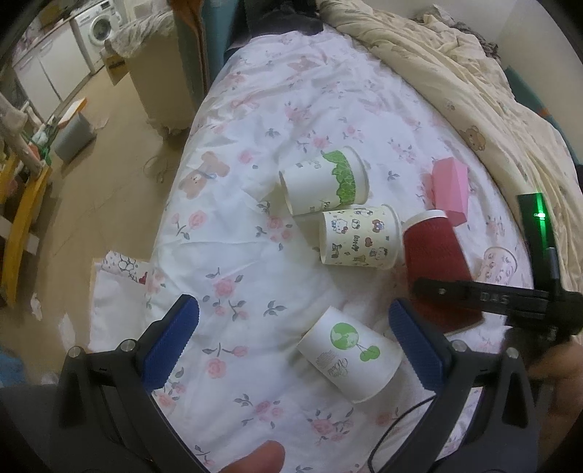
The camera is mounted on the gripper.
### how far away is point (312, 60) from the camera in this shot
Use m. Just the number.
0.377

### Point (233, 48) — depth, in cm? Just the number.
33.7

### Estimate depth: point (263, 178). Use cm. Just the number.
26.2

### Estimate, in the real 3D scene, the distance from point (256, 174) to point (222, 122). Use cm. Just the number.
10.4

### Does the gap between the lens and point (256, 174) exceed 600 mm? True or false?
false

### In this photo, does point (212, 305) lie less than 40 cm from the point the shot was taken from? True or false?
true

